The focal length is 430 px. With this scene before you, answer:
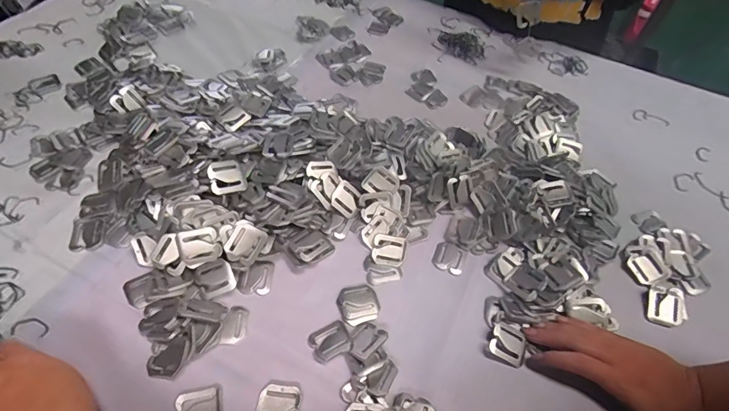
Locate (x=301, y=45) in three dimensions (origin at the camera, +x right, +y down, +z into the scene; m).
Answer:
(-0.106, -0.269, 0.718)

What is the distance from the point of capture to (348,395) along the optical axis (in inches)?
15.43

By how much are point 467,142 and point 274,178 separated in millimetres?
268

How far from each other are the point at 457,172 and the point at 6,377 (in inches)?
18.36

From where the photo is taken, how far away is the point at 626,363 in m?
0.396

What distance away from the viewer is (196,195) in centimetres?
45.0

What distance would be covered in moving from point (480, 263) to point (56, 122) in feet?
1.890

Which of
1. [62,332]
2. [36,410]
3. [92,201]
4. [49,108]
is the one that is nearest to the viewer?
[36,410]

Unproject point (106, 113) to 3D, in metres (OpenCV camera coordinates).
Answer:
(-0.334, -0.120, 0.553)

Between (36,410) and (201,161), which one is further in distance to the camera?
(201,161)

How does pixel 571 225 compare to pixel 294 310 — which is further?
pixel 571 225

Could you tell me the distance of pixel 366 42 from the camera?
724 mm

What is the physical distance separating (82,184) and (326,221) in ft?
0.970

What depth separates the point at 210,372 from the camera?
0.398 m

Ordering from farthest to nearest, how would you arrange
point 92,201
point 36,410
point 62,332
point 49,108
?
point 49,108, point 92,201, point 62,332, point 36,410

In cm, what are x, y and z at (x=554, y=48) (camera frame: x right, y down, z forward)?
(35.1, -28.9, 78.6)

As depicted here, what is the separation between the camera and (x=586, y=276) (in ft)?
1.505

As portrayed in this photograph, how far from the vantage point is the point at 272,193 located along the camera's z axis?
464 mm

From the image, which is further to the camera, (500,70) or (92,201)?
(500,70)

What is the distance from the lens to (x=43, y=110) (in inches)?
22.68

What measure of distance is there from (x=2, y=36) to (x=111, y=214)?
421mm

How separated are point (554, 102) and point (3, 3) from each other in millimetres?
909

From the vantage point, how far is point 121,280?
1.451 feet
